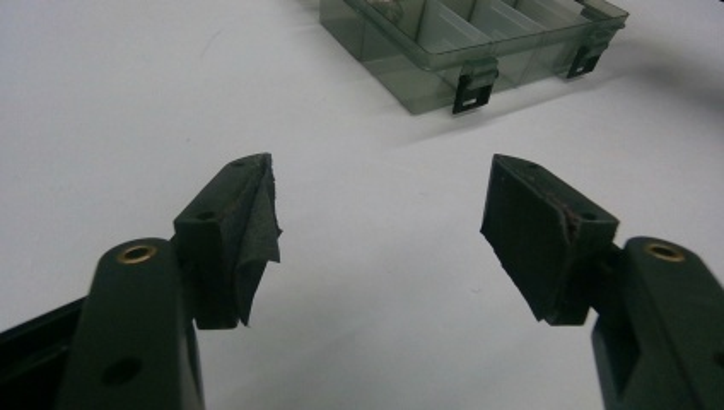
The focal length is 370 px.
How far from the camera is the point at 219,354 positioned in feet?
0.416

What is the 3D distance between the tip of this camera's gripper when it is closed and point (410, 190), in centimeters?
8.3

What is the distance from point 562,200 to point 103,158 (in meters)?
0.191

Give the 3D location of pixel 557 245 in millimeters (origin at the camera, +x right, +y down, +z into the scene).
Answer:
(42, 9, 79)

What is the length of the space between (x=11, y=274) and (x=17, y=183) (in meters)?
0.047

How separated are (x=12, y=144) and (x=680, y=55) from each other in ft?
1.662

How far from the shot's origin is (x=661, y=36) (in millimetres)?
368

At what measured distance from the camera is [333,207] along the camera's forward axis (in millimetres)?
174

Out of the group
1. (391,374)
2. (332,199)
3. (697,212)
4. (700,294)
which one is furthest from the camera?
(697,212)

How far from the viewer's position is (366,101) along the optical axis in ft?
0.755

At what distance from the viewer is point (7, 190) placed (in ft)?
0.510

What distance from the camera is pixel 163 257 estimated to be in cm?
7.1

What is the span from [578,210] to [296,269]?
4.20 inches

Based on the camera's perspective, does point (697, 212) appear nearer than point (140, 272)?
No

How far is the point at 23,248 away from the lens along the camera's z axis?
0.460 ft

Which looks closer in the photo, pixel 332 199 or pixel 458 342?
pixel 458 342

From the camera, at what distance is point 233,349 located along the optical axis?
0.422 ft

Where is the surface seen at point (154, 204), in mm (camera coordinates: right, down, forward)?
(-91, -1, 161)

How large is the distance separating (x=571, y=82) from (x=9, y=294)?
347 mm

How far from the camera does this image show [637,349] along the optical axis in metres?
0.065

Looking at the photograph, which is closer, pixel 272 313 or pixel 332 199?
pixel 272 313

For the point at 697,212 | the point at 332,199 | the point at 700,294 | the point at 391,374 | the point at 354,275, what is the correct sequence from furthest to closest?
the point at 697,212
the point at 332,199
the point at 354,275
the point at 391,374
the point at 700,294

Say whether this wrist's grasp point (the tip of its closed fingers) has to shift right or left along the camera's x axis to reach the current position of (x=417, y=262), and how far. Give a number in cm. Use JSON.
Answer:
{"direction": "right", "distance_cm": 1.9}

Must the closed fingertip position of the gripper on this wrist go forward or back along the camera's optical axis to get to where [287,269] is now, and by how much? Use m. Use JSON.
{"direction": "forward", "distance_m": 0.044}

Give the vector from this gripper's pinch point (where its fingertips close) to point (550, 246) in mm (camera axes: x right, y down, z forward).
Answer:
(37, 14, -26)

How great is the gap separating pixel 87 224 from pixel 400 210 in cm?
13.4

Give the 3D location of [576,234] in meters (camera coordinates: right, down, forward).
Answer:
(0.043, 0.006, 0.075)
